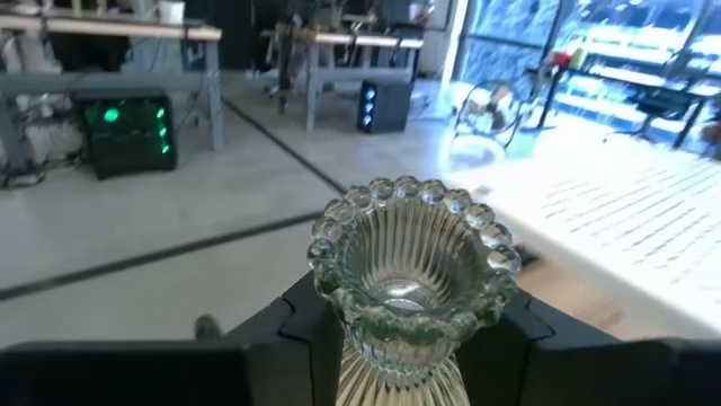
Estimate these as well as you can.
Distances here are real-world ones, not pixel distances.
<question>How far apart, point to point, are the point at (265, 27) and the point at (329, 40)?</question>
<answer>Going straight from the point at (265, 27) to the point at (329, 40) covers 176 cm.</answer>
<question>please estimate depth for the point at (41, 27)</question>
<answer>The camera is separated from the point at (41, 27) by 184 cm.</answer>
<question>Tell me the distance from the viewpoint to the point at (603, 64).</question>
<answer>The range from the camera to the point at (603, 64) is 408 cm.</answer>
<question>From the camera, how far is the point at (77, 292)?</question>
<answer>The z-distance from the camera to the point at (77, 292) is 142 cm.</answer>
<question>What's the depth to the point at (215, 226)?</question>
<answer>The depth of the point at (215, 226) is 193 cm.</answer>
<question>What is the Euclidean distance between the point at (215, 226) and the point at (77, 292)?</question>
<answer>A straight line from the point at (215, 226) to the point at (77, 292) would be 66 cm long.</answer>
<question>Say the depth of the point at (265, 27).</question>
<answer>Looking through the camera, the point at (265, 27) is about 441 cm away.</answer>
